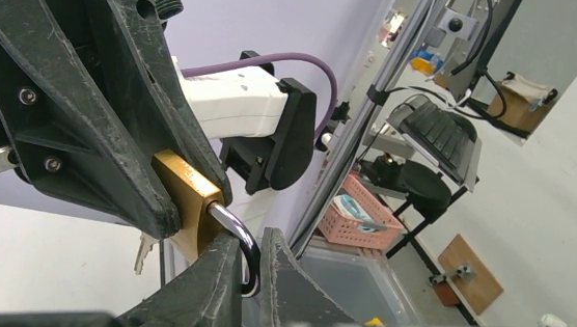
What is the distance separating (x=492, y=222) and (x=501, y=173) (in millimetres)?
293

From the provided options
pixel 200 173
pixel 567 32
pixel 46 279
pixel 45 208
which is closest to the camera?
pixel 200 173

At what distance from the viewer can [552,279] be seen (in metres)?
2.27

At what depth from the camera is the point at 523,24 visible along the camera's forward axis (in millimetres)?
2760

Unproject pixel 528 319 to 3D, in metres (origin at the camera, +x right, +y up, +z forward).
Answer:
(1.235, -0.802, 2.324)

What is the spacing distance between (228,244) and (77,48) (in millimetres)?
107

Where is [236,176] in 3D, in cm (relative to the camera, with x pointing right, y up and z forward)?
(-6.0, -1.6, 51.2)

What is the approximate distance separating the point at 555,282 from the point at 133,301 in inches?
88.11

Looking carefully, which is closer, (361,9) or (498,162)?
(361,9)

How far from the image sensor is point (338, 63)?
0.89 m

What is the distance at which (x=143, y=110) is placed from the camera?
0.16 metres

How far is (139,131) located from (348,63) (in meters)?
0.77

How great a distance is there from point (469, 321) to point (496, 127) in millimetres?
1164

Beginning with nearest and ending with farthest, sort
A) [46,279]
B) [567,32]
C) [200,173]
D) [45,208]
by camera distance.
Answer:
[200,173] < [46,279] < [45,208] < [567,32]

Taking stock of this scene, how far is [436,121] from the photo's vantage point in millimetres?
911

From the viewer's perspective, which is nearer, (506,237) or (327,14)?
(327,14)

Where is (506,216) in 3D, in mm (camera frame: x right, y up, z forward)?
(1232, -301, 2580)

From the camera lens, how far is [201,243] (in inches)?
5.66

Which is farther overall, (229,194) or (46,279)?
(46,279)

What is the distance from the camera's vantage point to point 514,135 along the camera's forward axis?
8.793 ft

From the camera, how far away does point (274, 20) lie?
2.663ft

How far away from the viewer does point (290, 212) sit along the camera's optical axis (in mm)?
1027

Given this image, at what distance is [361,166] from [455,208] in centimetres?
151.3
